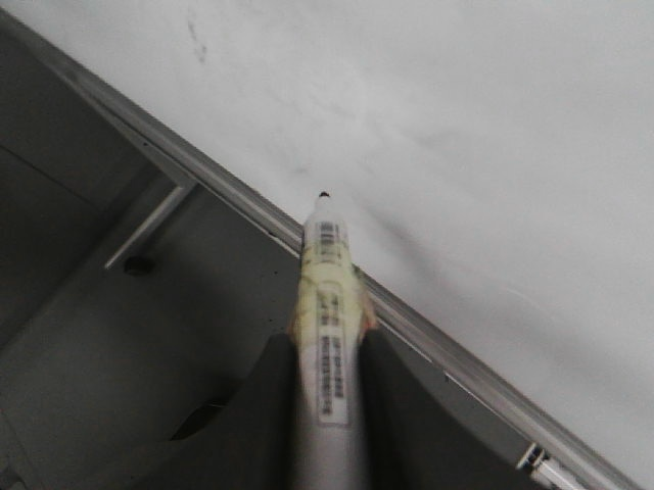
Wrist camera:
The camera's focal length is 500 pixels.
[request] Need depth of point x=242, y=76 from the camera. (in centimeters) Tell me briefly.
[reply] From the lens, point x=242, y=76 is about 28.9 cm away.
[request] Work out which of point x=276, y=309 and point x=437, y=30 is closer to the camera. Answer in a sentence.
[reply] Of point x=276, y=309 and point x=437, y=30, nearest the camera position is point x=437, y=30.
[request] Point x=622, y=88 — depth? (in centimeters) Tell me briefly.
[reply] Along the camera's viewing axis, point x=622, y=88 is 16.8 cm out.
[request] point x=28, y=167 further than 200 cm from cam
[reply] No.
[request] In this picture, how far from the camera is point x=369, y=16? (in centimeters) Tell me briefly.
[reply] The image puts point x=369, y=16 at a depth of 21.8 cm.
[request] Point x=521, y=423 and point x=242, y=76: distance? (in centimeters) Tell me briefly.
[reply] Straight-line distance, point x=521, y=423 to point x=242, y=76: 24.4 cm.
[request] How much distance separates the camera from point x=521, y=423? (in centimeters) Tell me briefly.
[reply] The distance from the camera to point x=521, y=423 is 26.4 cm.
